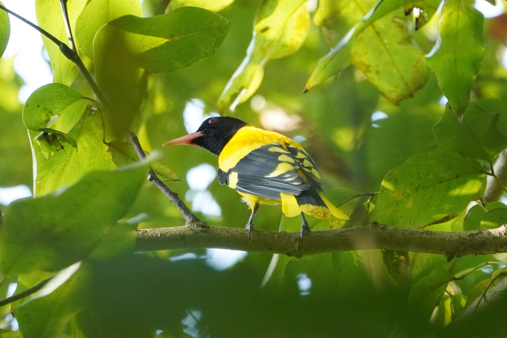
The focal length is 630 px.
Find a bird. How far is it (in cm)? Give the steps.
Pixel: (263, 168)
Edges: (199, 127), (347, 218)
Apparent span = √((347 − 199)² + (218 − 127)²) = 174 px
Real span ≈ 18.7 cm
Depth = focal length × real span / apparent span = 630 × 18.7 / 174 = 67.7 cm
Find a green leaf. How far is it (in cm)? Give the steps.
Pixel: (169, 37)
Edges: (94, 42), (226, 33)
Apparent span = √((226 − 94)² + (42 − 33)²) = 132 px
Real span ≈ 10.4 cm
Depth = focal length × real span / apparent span = 630 × 10.4 / 132 = 49.6 cm
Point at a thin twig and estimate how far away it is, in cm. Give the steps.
Pixel: (164, 187)
Edges: (127, 132), (203, 227)
Apparent span = √((203 − 127)² + (227 − 132)²) = 122 px
Real span ≈ 9.9 cm
Depth = focal length × real span / apparent span = 630 × 9.9 / 122 = 51.1 cm
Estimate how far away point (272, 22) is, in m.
0.561
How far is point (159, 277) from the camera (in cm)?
26.9
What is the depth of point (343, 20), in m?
0.573
